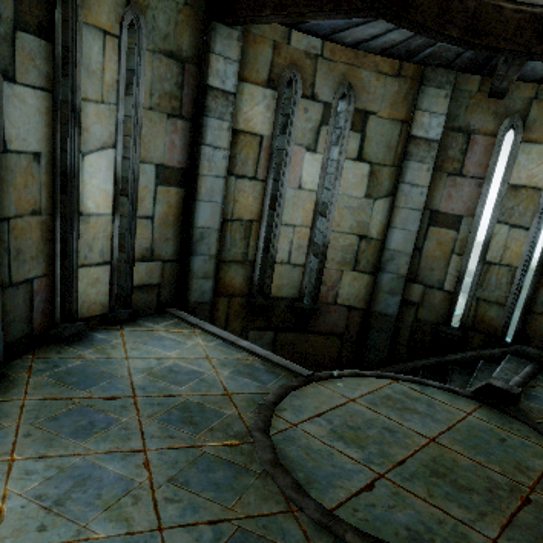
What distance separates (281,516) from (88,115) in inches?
183

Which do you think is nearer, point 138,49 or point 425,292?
point 138,49

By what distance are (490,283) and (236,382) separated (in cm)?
508

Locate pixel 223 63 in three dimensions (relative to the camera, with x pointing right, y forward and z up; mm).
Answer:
(-594, 6991, 2649)

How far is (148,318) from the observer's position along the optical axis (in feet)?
23.3

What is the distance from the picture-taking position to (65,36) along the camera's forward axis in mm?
5421

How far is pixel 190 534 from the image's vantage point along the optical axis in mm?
3046

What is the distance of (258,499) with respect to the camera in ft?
11.4

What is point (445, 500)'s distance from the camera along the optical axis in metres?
3.73

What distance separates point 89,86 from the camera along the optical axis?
5.73 meters

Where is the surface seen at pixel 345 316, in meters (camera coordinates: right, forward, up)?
(1.38, 8.87, -0.86)

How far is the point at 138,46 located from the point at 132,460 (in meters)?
4.69

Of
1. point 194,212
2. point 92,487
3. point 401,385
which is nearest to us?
point 92,487

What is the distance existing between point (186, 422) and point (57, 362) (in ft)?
5.75

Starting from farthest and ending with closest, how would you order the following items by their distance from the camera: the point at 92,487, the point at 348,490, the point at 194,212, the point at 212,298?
the point at 212,298 > the point at 194,212 > the point at 348,490 > the point at 92,487

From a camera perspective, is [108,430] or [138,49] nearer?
[108,430]

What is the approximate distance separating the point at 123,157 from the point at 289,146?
260 cm

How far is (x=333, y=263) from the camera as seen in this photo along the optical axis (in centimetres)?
864

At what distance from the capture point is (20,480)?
338 centimetres

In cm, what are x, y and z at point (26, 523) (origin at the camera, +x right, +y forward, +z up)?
(-153, 299, -159)

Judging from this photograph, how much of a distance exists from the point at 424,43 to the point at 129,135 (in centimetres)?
400

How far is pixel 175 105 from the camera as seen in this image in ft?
22.3

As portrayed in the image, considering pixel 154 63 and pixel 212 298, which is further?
pixel 212 298
